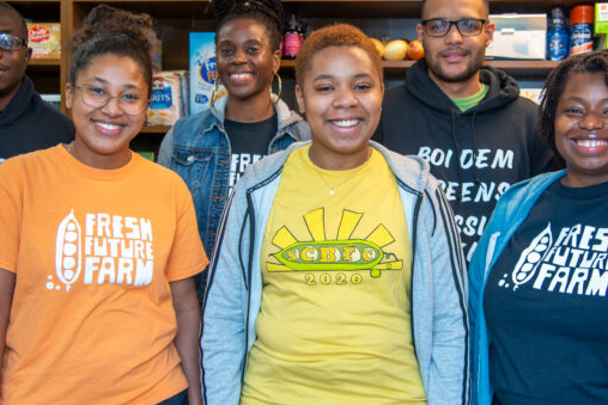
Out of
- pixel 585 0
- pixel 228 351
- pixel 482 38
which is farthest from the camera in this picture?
pixel 585 0

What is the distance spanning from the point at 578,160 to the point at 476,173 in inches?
19.0

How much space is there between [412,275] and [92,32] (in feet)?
3.33

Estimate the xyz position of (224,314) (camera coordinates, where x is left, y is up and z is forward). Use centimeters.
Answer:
(17, -24, 136)

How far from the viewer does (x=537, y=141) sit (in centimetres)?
175

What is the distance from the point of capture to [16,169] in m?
1.34

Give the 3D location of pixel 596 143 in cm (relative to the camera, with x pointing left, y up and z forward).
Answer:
(-60, 12, 122)

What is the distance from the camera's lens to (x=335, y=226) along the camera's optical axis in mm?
1282

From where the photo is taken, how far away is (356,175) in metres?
1.34

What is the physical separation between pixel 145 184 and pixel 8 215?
0.28 m

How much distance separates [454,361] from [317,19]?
220 cm

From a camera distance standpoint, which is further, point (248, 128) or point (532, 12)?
point (532, 12)

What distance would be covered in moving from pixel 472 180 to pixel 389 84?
143 centimetres

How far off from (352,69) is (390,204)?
0.31 m

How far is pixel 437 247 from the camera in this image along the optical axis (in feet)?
4.24

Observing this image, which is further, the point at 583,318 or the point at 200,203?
the point at 200,203

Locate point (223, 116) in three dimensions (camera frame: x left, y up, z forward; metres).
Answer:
(0.26, 0.28, 1.99)

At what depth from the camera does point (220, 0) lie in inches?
80.7

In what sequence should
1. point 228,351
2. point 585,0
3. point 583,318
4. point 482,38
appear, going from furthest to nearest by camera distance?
point 585,0 > point 482,38 > point 228,351 > point 583,318

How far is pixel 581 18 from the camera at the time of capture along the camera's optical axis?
2.56 m

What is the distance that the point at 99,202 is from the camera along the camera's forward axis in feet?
4.47

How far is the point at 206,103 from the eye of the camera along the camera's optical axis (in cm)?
280
